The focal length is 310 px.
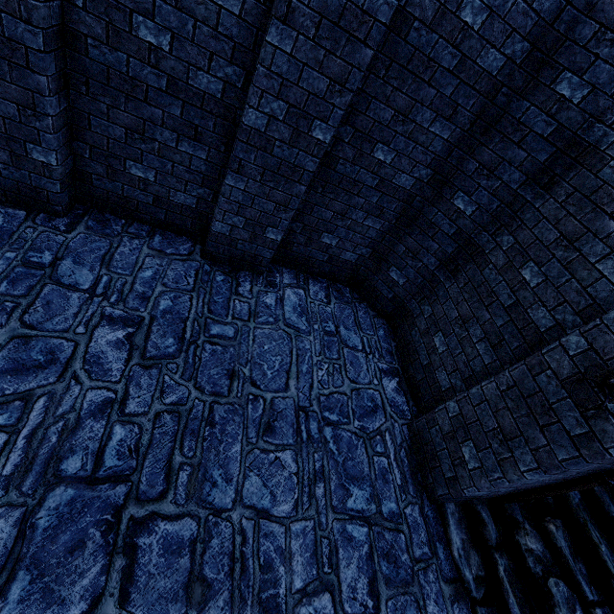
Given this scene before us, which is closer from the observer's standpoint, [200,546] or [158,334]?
[200,546]

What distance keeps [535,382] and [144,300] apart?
14.5 ft

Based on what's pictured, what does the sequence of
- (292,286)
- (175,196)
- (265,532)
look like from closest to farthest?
1. (265,532)
2. (175,196)
3. (292,286)

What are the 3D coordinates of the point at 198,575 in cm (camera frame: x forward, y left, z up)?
(249, 88, -217)

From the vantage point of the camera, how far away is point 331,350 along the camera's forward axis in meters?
4.69

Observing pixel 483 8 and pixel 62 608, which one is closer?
pixel 62 608

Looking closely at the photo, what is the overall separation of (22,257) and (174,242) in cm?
174

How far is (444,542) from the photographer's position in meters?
3.58

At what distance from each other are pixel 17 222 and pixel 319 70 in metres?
3.93

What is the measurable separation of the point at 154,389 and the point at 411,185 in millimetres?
4250

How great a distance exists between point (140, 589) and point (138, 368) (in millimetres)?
1841

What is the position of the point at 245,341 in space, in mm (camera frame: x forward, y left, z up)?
(4105, 828, -455)

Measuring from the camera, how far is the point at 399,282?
5.33 m

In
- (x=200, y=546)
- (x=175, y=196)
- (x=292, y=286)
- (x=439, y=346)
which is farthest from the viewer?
(x=292, y=286)

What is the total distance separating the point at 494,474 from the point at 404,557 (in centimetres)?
131

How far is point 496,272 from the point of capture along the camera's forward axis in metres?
4.03

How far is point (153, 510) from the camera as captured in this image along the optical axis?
8.57 feet

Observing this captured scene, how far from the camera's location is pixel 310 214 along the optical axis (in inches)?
185

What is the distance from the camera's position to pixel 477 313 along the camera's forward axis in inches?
163

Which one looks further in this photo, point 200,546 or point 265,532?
point 265,532

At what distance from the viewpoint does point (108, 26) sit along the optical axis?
2967mm

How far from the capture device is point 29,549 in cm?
219

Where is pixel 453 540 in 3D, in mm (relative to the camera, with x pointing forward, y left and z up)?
(3535, -1685, -2690)
